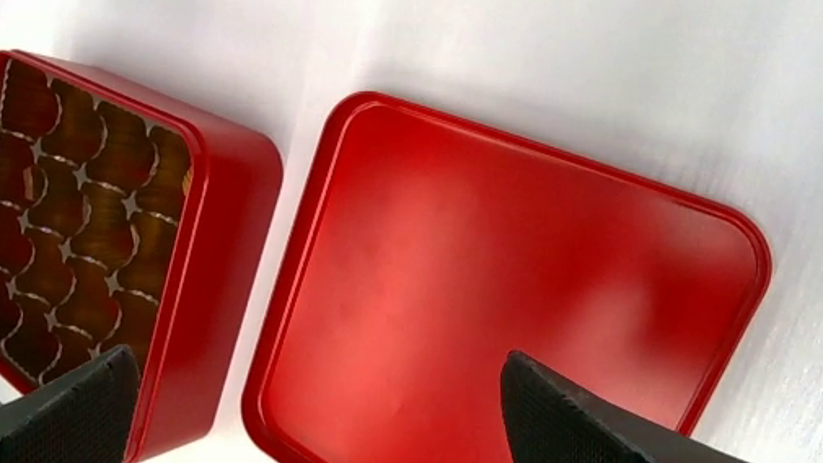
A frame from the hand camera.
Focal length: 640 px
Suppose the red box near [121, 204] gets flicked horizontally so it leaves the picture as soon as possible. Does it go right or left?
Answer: Left.
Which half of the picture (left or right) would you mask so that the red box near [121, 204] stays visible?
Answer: Right.
